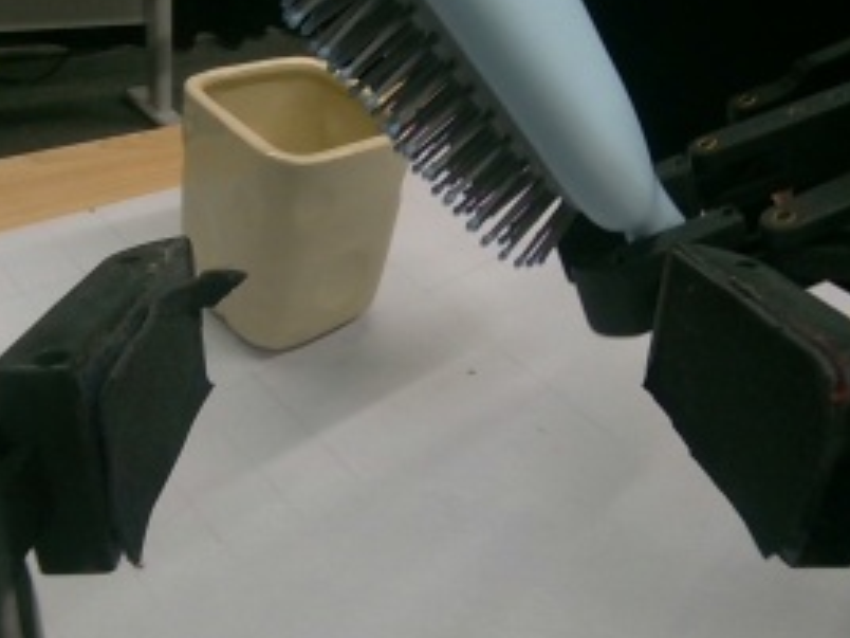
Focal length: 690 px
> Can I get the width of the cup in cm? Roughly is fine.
10cm
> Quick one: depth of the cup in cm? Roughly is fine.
27cm
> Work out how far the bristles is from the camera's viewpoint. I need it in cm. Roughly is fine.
14cm
